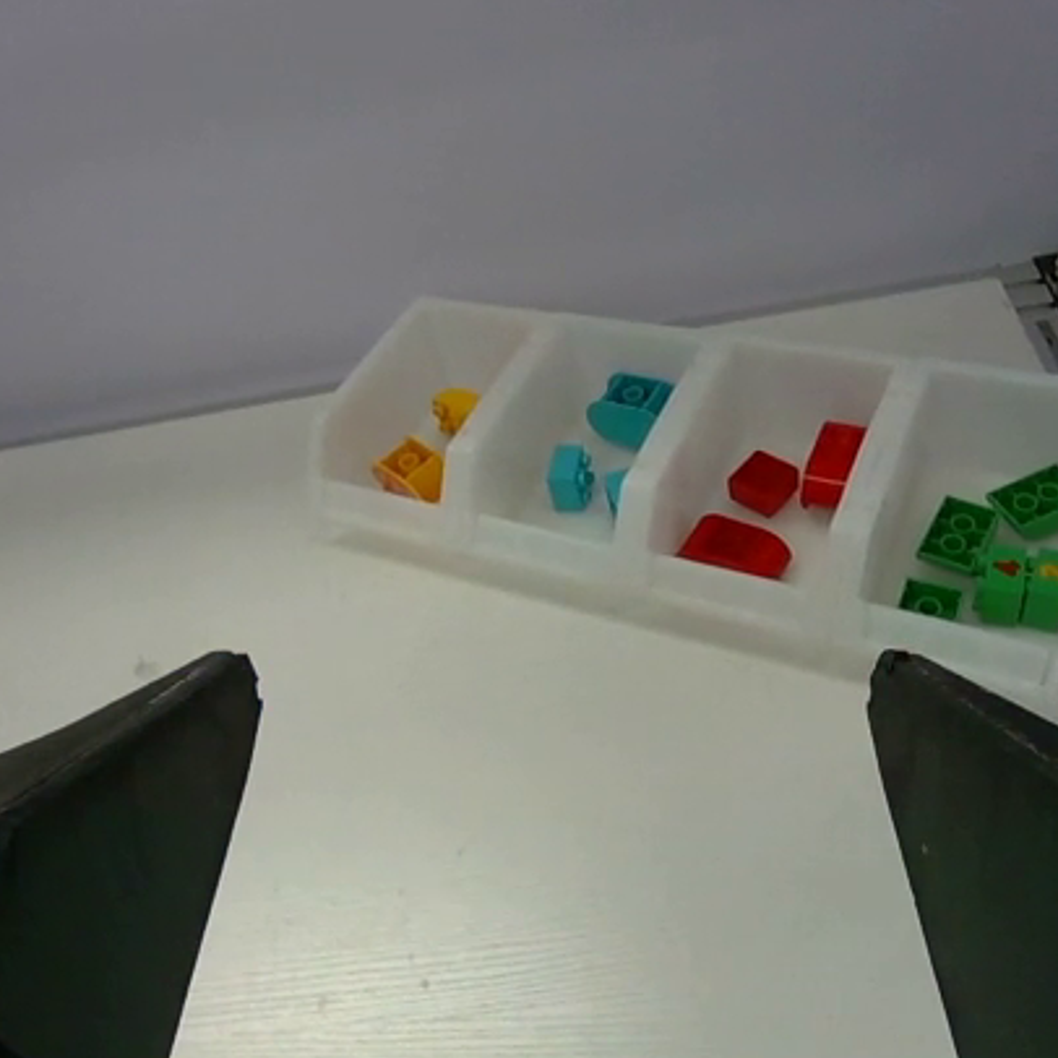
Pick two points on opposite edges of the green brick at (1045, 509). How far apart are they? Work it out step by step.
True size: about 3.8 cm
Edges: (1028, 474), (1057, 532)
Apparent size = sqrt((1057 - 1028)^2 + (532 - 474)^2) = 65 px
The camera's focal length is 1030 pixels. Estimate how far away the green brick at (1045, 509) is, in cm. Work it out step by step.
Distance from the camera = focal length * true size / apparent size = 1030 * 3.8 / 65 = 60.2 cm
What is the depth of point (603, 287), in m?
0.79
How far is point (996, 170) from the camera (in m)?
0.72
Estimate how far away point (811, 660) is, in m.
0.56
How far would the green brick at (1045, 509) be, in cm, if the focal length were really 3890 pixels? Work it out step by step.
Distance from the camera = focal length * true size / apparent size = 3890 * 3.8 / 65 = 227.4 cm
